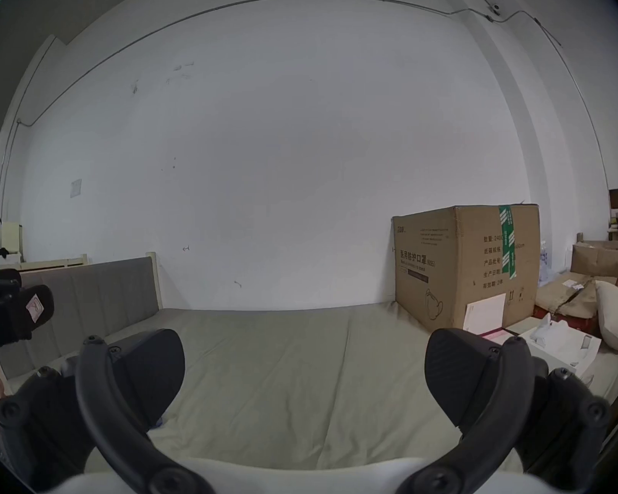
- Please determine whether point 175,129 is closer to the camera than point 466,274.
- no
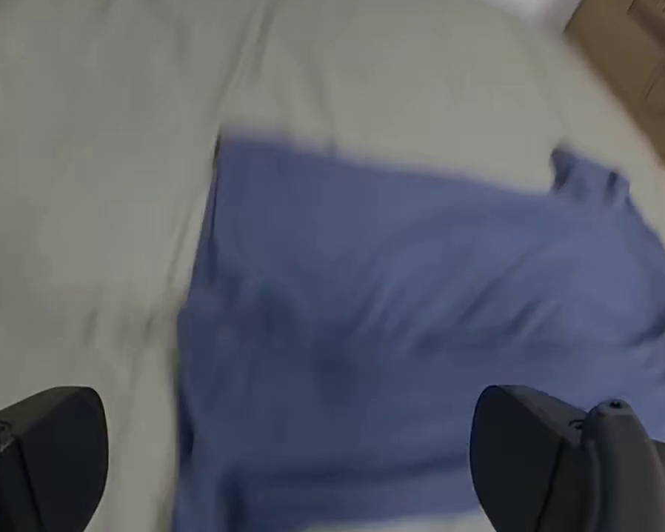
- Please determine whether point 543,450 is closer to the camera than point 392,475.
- yes
